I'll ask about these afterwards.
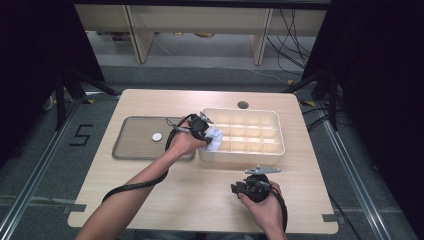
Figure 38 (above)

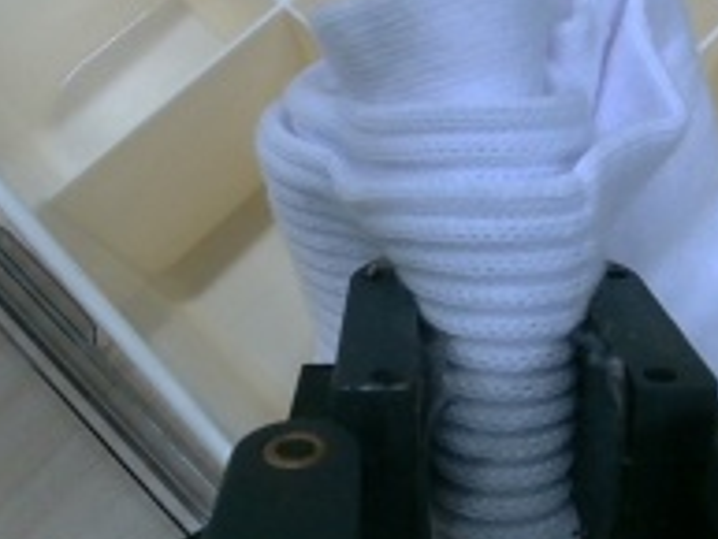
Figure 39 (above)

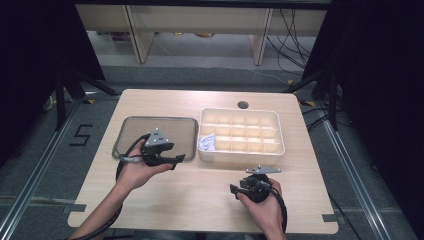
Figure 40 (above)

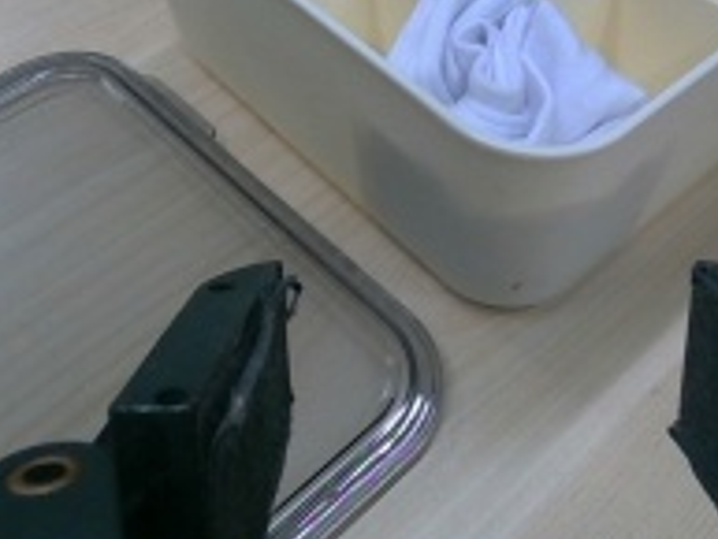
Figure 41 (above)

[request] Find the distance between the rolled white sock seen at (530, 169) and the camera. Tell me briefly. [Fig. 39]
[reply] Approximately 3.3 inches.
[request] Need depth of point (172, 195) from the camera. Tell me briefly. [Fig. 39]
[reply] That's 6.8 inches.
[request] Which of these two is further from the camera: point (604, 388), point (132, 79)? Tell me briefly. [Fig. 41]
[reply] Point (132, 79) lies farther out.
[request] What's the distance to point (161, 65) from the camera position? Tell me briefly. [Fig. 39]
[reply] 8.3 inches or so.
